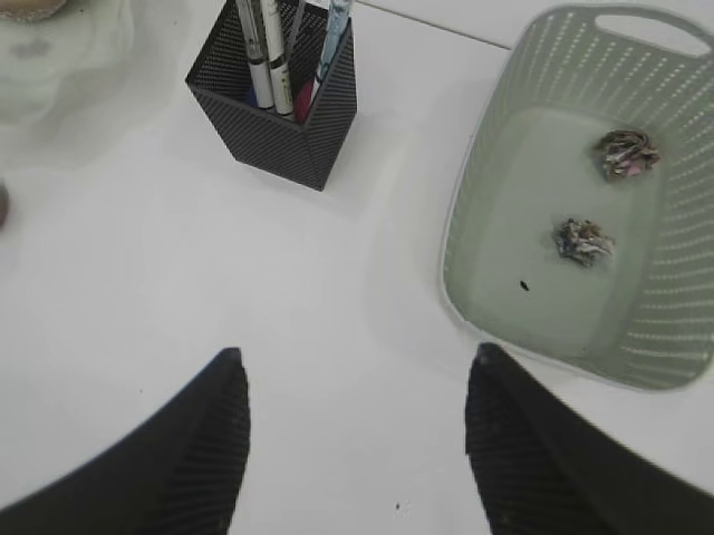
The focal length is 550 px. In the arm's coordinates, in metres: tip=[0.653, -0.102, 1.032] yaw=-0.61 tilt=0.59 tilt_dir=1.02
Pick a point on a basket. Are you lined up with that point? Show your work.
Basket: pixel (628, 320)
Where the gripper would land: (362, 343)
Offset right in the image ~ 0.173 m
Offset up in the image ~ 0.014 m
Image right, in the arm's axes = (cos(yaw), sin(yaw)) = (cos(-0.61), sin(-0.61)) = (0.820, -0.573)
Image up, in the arm's axes = (-sin(yaw), cos(yaw)) = (0.573, 0.820)
Move = offset right * image right + offset up * image up = 0.173 * (0.820, -0.573) + 0.014 * (0.573, 0.820) = (0.150, -0.088) m
New position = tip + move = (0.653, -0.102) + (0.150, -0.088) = (0.803, -0.190) m
Distance to move = sqrt(0.150**2 + (-0.088)**2) = 0.174 m
Lined up (within 0.02 m)? 0.174 >= 0.02, so no
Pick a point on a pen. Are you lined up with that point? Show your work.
Pen: pixel (257, 60)
Where the gripper would land: (362, 343)
Offset right in the image ~ -0.059 m
Offset up in the image ~ 0.168 m
Image right, in the arm's axes = (cos(yaw), sin(yaw)) = (cos(-0.61), sin(-0.61)) = (0.820, -0.573)
Image up, in the arm's axes = (-sin(yaw), cos(yaw)) = (0.573, 0.820)
Move = offset right * image right + offset up * image up = -0.059 * (0.820, -0.573) + 0.168 * (0.573, 0.820) = (0.048, 0.172) m
New position = tip + move = (0.653, -0.102) + (0.048, 0.172) = (0.701, 0.070) m
Distance to move = sqrt(0.048**2 + 0.172**2) = 0.179 m
Lined up (within 0.02 m)? 0.179 >= 0.02, so no
